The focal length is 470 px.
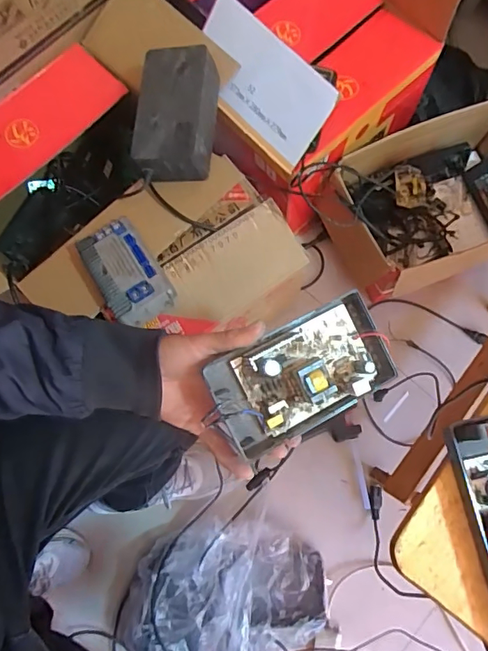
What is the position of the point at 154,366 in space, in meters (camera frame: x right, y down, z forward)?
(-0.084, 0.039, 0.449)

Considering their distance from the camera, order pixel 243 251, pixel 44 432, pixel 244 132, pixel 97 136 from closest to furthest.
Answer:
pixel 44 432
pixel 243 251
pixel 244 132
pixel 97 136

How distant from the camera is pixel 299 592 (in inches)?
33.53

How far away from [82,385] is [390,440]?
0.695m

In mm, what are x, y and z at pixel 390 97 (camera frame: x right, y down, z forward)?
(259, -401, 829)

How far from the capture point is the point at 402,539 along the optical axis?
1.309 ft

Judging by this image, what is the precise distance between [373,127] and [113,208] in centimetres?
51.3

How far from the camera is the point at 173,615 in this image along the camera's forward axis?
777 millimetres

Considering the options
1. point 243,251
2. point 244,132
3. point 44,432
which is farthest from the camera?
point 244,132

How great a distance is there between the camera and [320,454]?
3.090 ft

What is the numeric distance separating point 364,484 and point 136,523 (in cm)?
45.4

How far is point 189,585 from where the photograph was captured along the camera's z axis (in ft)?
2.611

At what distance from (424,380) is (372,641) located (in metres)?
0.484

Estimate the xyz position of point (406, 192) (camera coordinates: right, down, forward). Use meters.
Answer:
(0.331, -0.271, 0.956)

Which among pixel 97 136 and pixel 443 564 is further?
pixel 97 136

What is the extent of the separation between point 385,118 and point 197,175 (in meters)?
0.418

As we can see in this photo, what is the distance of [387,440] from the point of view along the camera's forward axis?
94.1 centimetres

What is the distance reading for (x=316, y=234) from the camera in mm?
1055

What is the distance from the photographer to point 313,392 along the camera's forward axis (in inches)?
16.40

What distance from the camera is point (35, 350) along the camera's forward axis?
0.418 metres

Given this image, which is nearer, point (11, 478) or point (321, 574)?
point (11, 478)

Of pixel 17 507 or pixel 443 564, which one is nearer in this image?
pixel 443 564

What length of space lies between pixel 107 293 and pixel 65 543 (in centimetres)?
50.3
